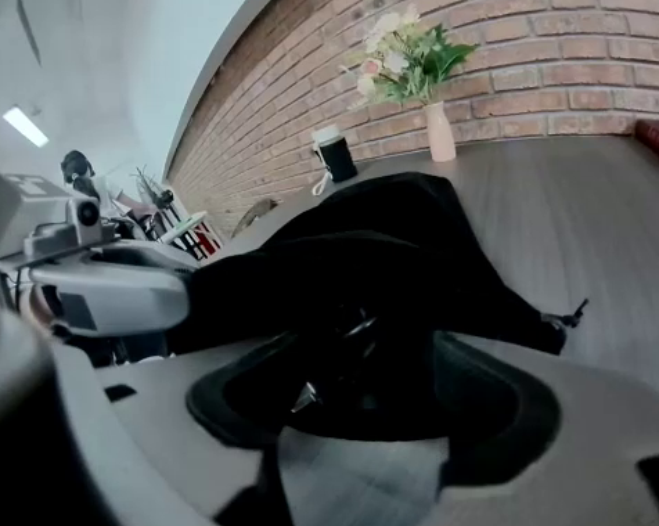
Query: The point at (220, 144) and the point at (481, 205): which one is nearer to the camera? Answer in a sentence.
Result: The point at (220, 144) and the point at (481, 205) differ in depth, and the closer of them is the point at (481, 205).
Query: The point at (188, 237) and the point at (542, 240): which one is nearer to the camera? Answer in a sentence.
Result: The point at (188, 237) and the point at (542, 240) differ in depth, and the closer of them is the point at (542, 240).
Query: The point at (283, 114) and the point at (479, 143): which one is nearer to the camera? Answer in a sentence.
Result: The point at (283, 114) and the point at (479, 143) differ in depth, and the closer of them is the point at (479, 143).
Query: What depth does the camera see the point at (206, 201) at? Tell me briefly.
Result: The scene depth at the point at (206, 201) is 92.4 inches.
